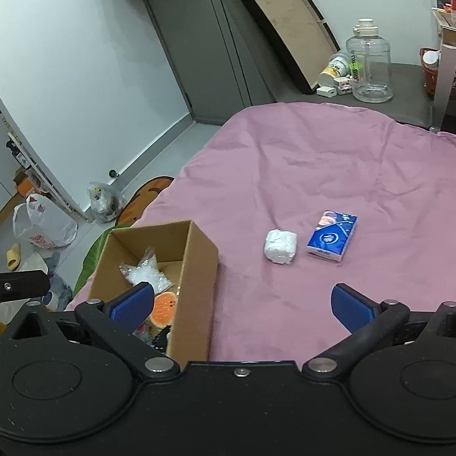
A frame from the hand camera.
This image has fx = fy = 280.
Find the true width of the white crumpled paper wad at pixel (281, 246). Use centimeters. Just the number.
4.3
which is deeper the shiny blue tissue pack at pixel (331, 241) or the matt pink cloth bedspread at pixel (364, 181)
matt pink cloth bedspread
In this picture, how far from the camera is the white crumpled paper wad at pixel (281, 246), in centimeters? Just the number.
36.2
